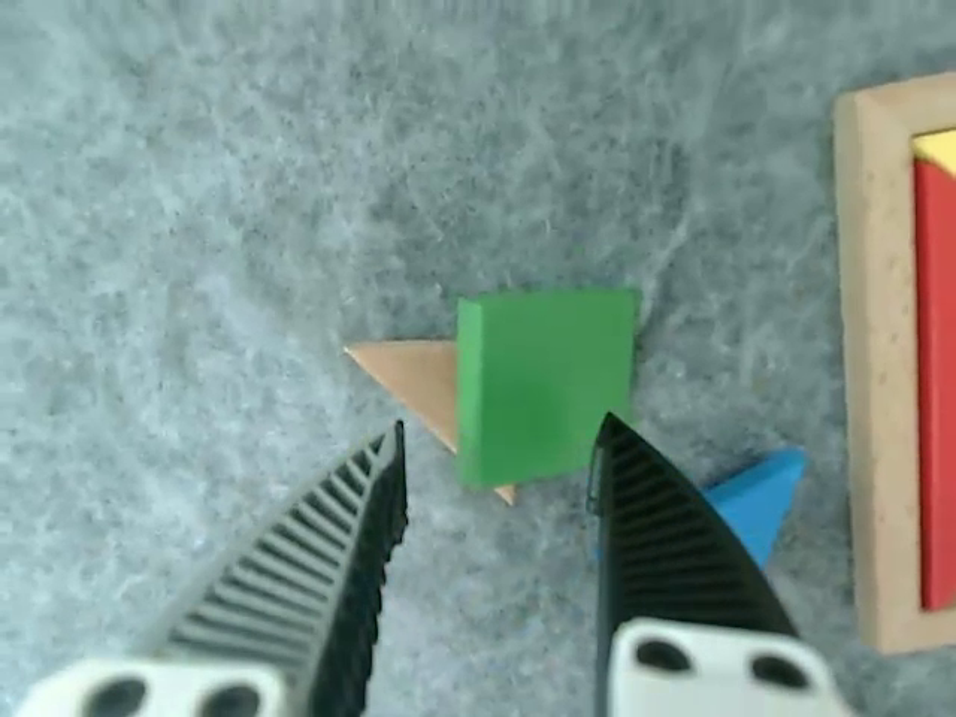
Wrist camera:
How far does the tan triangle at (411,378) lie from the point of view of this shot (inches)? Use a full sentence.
Relative to the camera, the tan triangle at (411,378) sits at a depth of 5.1 in.
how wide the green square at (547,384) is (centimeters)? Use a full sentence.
For the green square at (547,384), the width is 3.4 cm.
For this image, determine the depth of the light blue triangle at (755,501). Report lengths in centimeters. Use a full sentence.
The light blue triangle at (755,501) sits 13.4 cm from the camera.
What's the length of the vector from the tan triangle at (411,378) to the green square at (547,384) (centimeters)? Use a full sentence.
The green square at (547,384) lies at a distance from the tan triangle at (411,378) of about 2.6 cm.
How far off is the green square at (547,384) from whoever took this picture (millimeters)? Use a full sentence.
The range from the camera to the green square at (547,384) is 124 mm.
